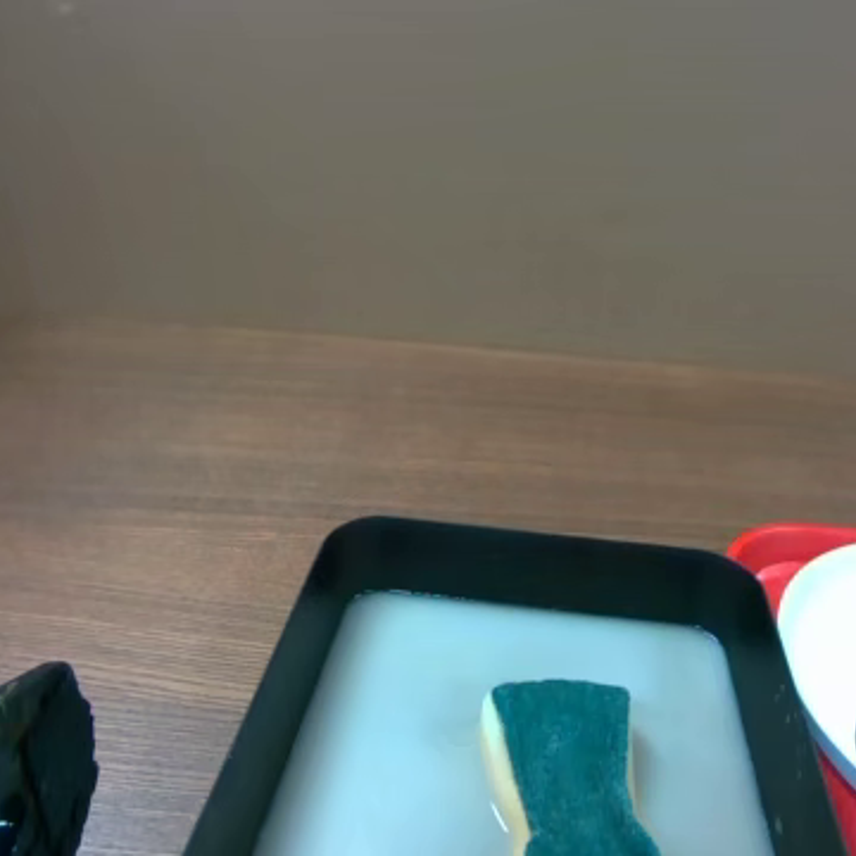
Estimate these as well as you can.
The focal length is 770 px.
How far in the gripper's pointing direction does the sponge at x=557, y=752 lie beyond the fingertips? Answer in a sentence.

The axial distance from the jaws to the sponge at x=557, y=752 is 4 inches.

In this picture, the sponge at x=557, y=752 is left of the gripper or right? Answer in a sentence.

With respect to the fingers, the sponge at x=557, y=752 is located on the right.

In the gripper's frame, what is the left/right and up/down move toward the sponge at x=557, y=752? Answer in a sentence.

The gripper should go 1 inch to the right and 5 inches down.

